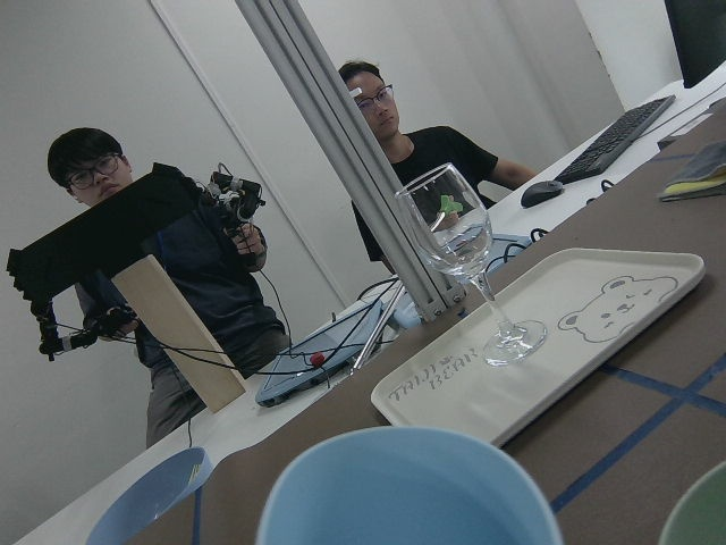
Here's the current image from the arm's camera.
Depth reading at pixel (256,521)? Round it.
Answer: 0.5 m
What's the z-distance of pixel (159,39) from the camera? Round it.
Answer: 2.4 m
For this image, determine the depth of pixel (131,59). Round it.
Answer: 2.4 m
Which is closer to the camera if you compare pixel (179,34) and pixel (406,159)?
Answer: Pixel (406,159)
Pixel (406,159) to pixel (159,39), how far? Round it.
Answer: 1.4 m
Find which of pixel (210,505) and pixel (229,372) lies farther from the camera.
Answer: Pixel (229,372)
Kindly provide the distance between pixel (131,59) and pixel (229,372). Round it.
Answer: 1.8 m
